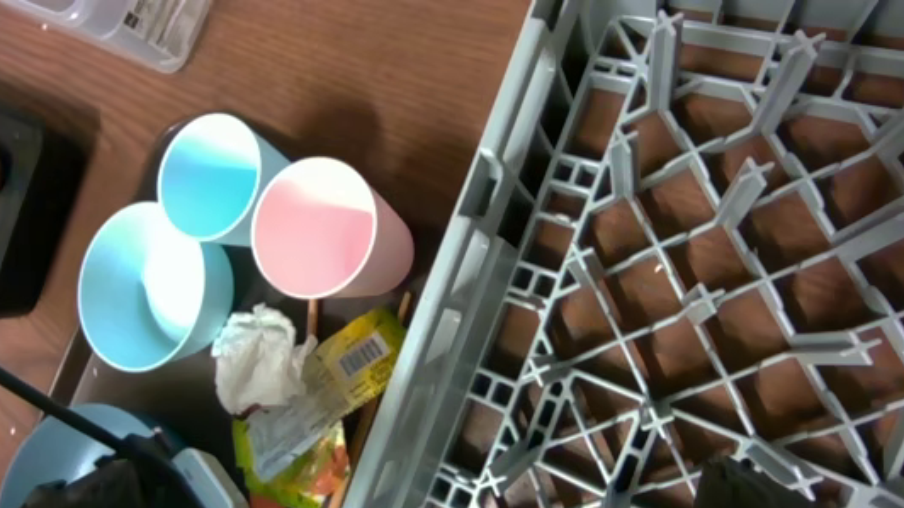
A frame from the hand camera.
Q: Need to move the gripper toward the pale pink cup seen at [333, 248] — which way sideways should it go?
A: Left
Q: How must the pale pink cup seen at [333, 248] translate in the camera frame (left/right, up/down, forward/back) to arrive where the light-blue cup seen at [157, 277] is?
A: Left 6.1 inches, down 0.5 inches, forward 3.8 inches
